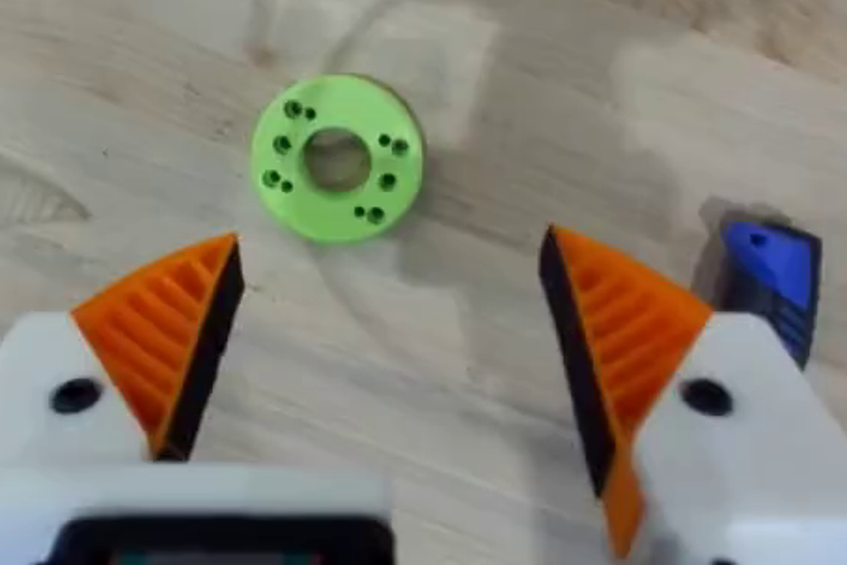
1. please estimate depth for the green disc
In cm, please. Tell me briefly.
36.3 centimeters, roughly.
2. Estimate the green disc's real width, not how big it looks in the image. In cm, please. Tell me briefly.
Maybe 8.7 centimeters.
